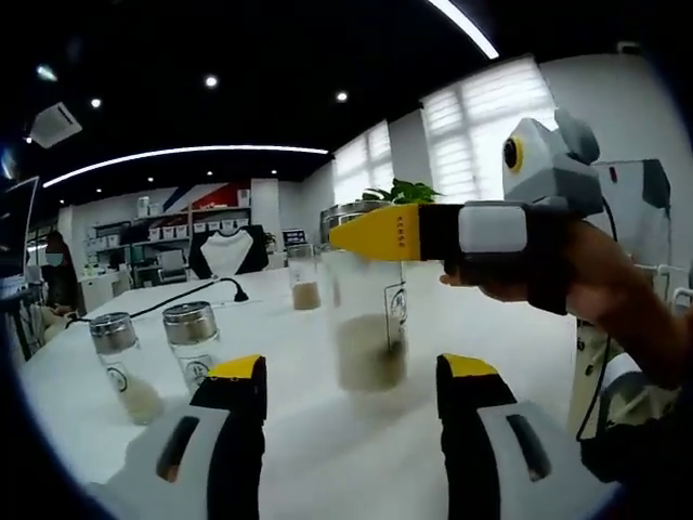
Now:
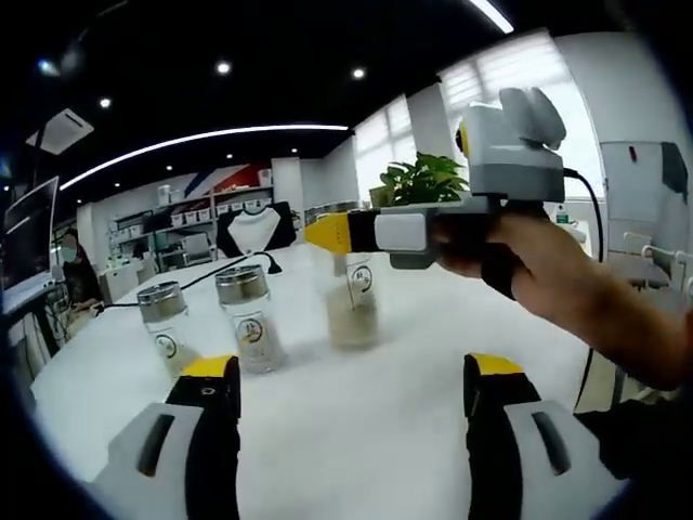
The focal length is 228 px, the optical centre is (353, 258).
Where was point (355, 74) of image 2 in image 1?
[339, 97]
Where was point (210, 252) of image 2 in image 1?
[185, 271]
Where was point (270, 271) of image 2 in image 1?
[236, 298]
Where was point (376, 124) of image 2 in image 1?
[356, 149]
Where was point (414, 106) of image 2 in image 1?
[394, 133]
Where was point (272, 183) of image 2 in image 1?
[250, 204]
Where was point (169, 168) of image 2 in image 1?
[150, 179]
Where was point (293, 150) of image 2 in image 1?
[273, 171]
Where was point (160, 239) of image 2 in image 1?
[137, 252]
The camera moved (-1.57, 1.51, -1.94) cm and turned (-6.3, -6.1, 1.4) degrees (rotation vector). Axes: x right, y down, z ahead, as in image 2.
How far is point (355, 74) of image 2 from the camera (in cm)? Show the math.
Same point in image 1: (339, 97)
Lens distortion: too large to triangulate
Depth ≈ 237.4 cm
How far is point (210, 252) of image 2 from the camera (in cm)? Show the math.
Same point in image 1: (185, 271)
Lens distortion: too large to triangulate
Depth ≈ 389.1 cm
